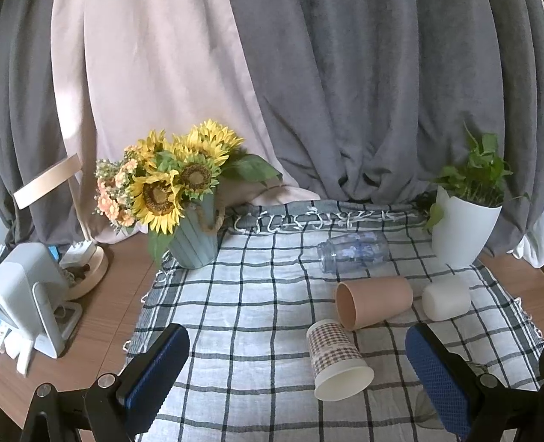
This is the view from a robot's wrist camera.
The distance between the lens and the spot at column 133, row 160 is 0.361 m.
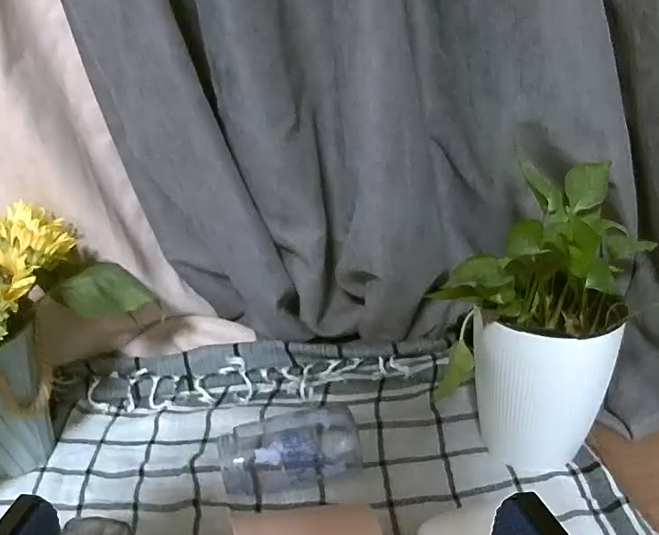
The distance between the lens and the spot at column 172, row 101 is 0.478 m.
